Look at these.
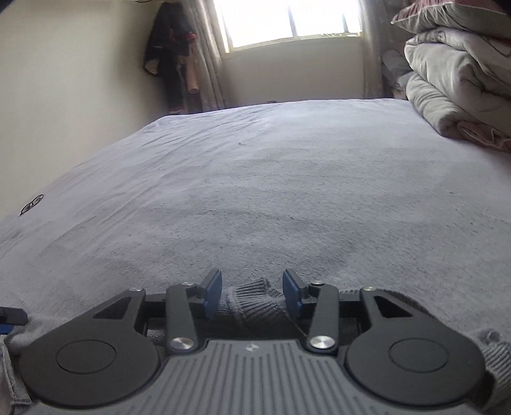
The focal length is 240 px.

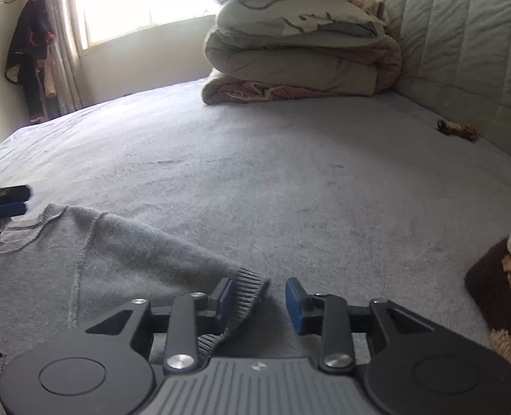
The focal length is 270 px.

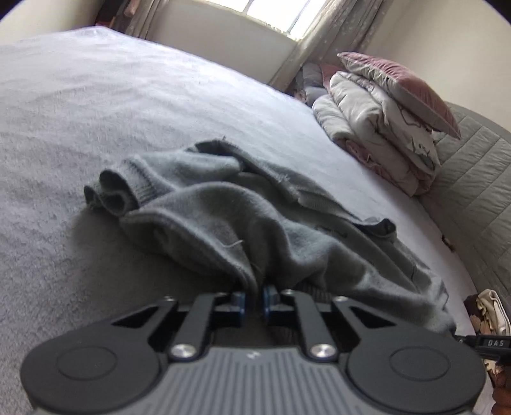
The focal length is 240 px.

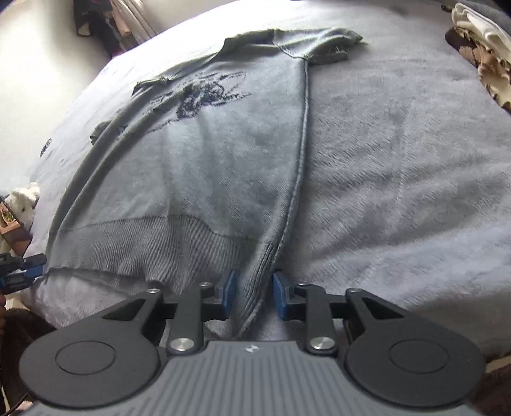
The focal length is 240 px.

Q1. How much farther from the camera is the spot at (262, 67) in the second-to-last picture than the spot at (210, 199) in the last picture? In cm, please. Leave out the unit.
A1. 178.6

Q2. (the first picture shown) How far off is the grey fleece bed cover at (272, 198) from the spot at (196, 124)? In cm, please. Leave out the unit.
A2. 83.6

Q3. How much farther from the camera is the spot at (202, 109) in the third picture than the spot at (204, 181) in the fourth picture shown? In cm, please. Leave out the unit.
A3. 20.8

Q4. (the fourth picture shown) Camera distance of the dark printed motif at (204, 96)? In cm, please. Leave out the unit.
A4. 31.6

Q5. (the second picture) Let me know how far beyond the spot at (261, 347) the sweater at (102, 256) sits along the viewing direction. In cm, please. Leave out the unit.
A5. 7.2

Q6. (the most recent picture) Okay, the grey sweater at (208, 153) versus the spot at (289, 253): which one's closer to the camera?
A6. spot at (289, 253)

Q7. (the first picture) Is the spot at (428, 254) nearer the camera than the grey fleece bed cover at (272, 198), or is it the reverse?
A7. spot at (428, 254)

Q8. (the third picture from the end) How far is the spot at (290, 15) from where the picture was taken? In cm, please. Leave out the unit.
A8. 48.0

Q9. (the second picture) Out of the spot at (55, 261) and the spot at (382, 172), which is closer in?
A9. spot at (55, 261)

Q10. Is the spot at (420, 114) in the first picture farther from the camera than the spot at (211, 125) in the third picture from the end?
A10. Yes

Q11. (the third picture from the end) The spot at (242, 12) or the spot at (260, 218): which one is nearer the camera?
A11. spot at (260, 218)

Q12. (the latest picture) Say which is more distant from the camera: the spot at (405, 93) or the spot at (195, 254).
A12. spot at (405, 93)

